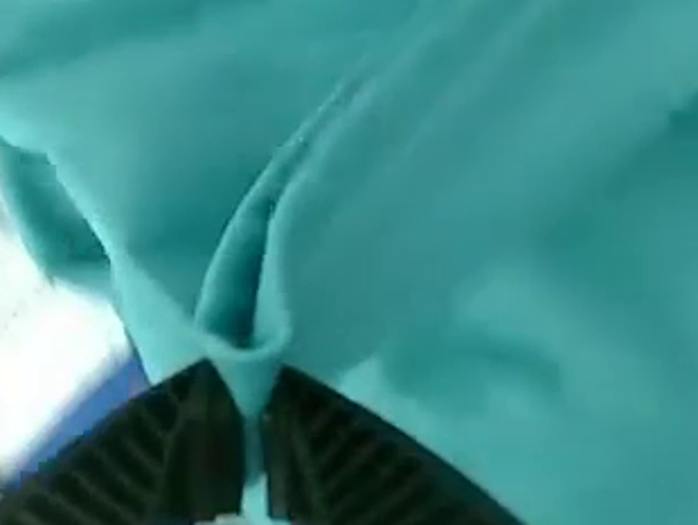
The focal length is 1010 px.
Along the camera's viewing axis, the spot at 244,460 is 127 mm out.
Along the camera's viewing axis, the spot at 12,399 is 217 mm out.
Along the camera's viewing axis, the spot at 296,501 is 112 mm out.
Along the camera's viewing axis, the spot at 275,478 is 122 mm out.
